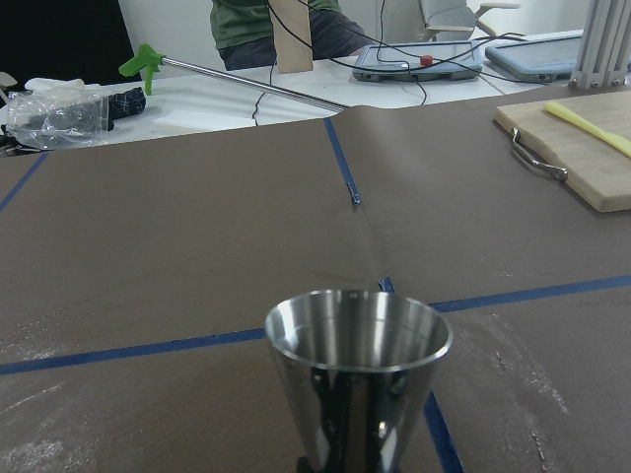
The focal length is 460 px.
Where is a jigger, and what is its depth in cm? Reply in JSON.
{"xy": [371, 408], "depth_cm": 17.5}
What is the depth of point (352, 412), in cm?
17.6
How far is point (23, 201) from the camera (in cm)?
53.6
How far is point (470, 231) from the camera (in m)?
0.413
